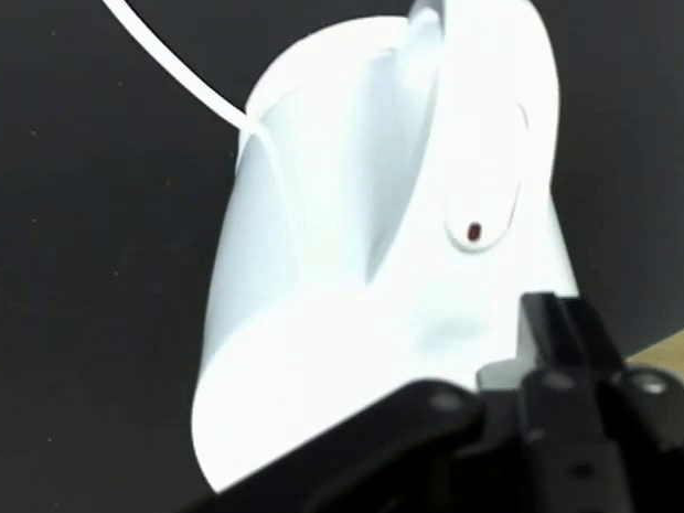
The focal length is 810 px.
The depth of the oval switch seen at (489, 179) is 18.7 centimetres.
The depth of the kettle seen at (322, 345) is 21.1 centimetres.
In this photo, of the spot at pixel (345, 450) and the spot at pixel (305, 142), the more distant one is the spot at pixel (305, 142).
Of the spot at pixel (606, 40) and the spot at pixel (413, 138), the one with the larger depth is the spot at pixel (606, 40).
Seen from the camera, the spot at pixel (269, 394) lies at a depth of 22.2 centimetres.
